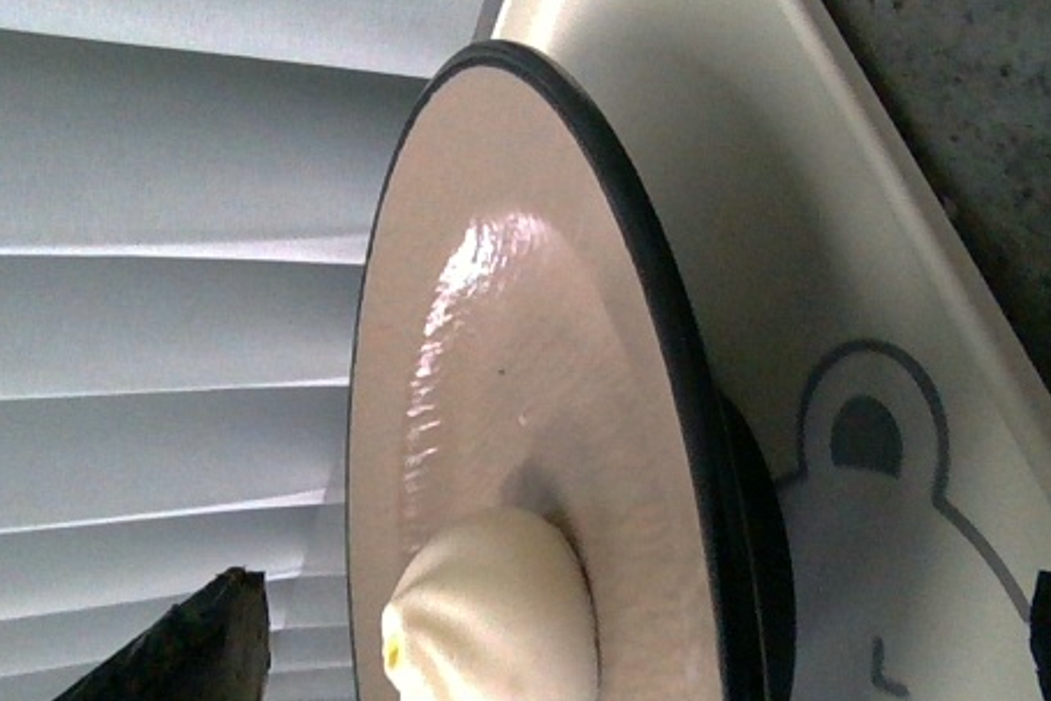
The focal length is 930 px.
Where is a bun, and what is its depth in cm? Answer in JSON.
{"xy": [496, 646], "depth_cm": 18.0}
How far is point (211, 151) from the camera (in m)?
0.371
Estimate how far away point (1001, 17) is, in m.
0.127
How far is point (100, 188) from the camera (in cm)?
36.3
